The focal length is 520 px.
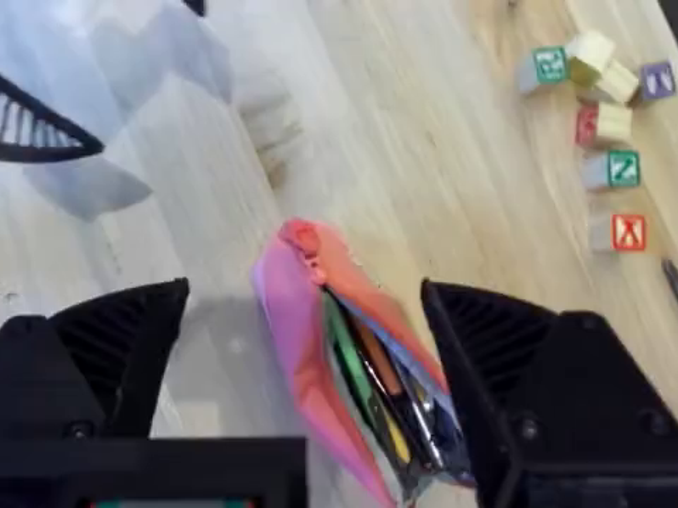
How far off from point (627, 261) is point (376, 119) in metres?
0.26

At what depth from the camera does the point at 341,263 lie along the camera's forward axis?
352mm

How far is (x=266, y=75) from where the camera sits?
1.425ft

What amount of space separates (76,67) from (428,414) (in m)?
0.39

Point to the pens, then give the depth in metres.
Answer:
(375, 369), 0.387 metres

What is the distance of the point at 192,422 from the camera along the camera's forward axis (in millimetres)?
406

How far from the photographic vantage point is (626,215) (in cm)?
45.0

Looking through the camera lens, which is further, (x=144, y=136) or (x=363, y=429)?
(x=144, y=136)

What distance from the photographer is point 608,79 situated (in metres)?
0.46

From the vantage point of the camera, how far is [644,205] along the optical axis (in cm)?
48.9

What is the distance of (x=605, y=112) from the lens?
1.492 ft

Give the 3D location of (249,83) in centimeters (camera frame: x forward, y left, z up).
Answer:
(43.1, 7.6, 14.4)

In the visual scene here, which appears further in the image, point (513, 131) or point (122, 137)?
point (513, 131)

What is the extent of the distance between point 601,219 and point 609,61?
0.14 metres

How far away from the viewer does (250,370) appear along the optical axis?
1.367 feet

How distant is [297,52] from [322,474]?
353 millimetres

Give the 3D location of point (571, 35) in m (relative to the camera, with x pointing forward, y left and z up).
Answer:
(0.489, -0.212, 0.201)

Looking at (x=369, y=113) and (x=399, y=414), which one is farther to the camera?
(x=369, y=113)
